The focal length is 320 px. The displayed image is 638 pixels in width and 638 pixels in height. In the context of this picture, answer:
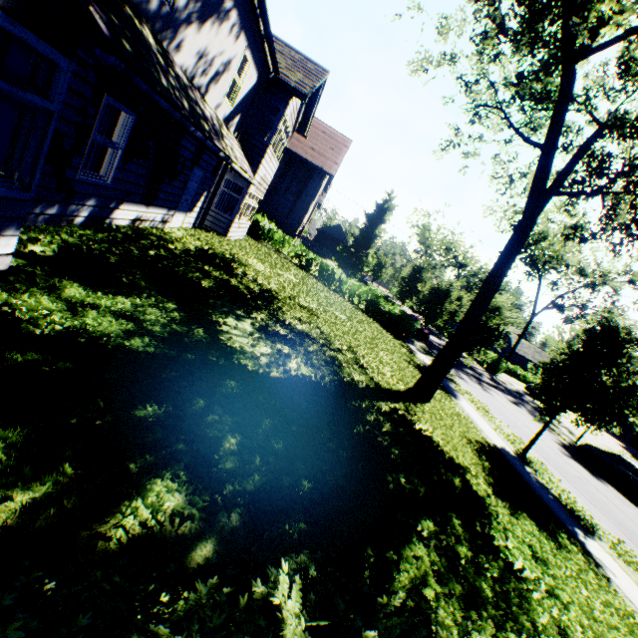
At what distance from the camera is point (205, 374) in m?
4.36

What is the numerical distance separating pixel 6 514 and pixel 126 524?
723mm

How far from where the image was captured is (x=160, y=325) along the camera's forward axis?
16.5 ft

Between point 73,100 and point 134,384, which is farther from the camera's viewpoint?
point 73,100

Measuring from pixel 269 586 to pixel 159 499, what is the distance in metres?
1.08

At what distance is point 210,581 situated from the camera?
1.99 metres

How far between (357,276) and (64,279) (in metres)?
48.6

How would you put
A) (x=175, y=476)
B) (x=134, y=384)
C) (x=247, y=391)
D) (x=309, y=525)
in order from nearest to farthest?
(x=175, y=476), (x=309, y=525), (x=134, y=384), (x=247, y=391)

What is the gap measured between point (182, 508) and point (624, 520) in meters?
18.3

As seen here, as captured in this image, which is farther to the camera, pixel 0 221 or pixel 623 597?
pixel 623 597

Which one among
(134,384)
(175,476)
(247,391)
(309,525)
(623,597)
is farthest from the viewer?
(623,597)

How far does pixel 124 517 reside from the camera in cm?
233

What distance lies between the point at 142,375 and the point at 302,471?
7.29 ft

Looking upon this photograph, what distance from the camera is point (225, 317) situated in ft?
22.3

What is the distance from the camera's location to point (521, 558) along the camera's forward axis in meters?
5.76

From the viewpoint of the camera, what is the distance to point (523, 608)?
4.37 meters

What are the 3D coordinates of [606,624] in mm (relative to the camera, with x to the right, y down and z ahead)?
(5304, 5635, 5883)

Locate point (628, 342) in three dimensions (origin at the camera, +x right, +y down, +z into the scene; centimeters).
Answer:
(1198, 91, 1235)

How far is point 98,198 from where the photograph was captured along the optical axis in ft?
22.4

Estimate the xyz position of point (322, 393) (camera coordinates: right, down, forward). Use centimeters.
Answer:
(7, 145, 623)

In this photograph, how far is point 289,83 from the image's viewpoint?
12531mm

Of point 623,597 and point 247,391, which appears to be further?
point 623,597

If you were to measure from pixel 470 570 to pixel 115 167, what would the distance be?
9534 mm
